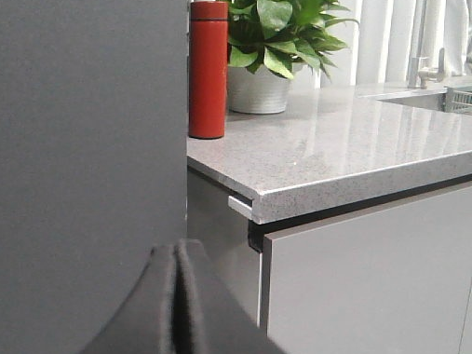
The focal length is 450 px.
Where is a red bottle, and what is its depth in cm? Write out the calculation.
Location: (208, 43)
Edges: (206, 138), (209, 1)
Span in the image = √((209 − 206)² + (138 − 1)²) = 137 px
Physical span ≈ 23.1 cm
Depth = focal length × physical span ÷ span in the image = 450 × 23.1 ÷ 137 = 75.9 cm
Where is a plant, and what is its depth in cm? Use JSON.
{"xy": [280, 18], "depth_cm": 87.6}
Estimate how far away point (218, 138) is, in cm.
82.4
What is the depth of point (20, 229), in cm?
39.2
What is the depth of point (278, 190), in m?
0.573
